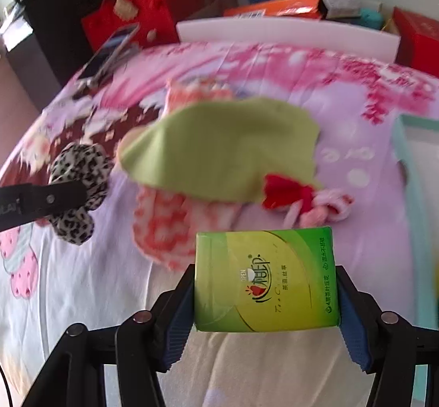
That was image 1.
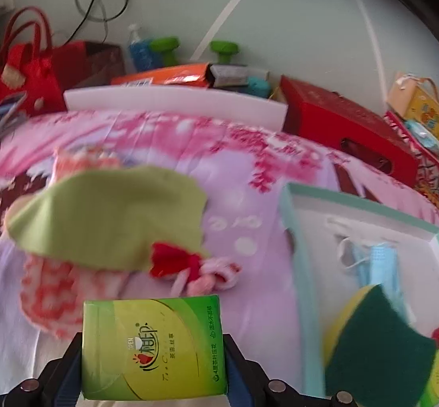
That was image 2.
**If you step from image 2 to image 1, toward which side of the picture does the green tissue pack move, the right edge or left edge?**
right edge

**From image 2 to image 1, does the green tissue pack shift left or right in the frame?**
right

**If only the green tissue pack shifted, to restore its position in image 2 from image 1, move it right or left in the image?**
left

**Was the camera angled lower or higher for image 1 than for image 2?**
lower

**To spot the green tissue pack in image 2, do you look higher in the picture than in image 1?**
no

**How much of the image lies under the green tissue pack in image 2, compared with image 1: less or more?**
less

